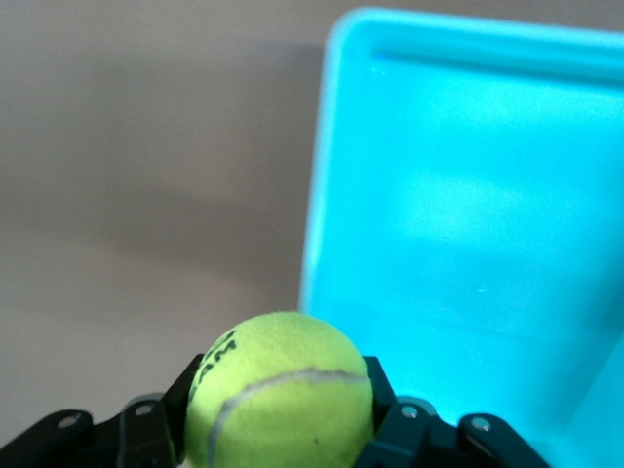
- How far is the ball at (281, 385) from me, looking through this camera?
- Around 111 mm
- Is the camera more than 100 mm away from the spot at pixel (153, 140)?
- Yes
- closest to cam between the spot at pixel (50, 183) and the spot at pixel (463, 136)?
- The spot at pixel (463, 136)
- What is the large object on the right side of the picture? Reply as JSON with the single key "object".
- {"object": "plastic bin"}
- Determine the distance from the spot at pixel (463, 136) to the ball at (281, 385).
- Around 201 mm
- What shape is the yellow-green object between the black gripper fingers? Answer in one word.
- Sphere
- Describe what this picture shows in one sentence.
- A black gripper holds a yellow-green tennis ball beside a bright blue plastic bin on a plain greyish-brown surface.
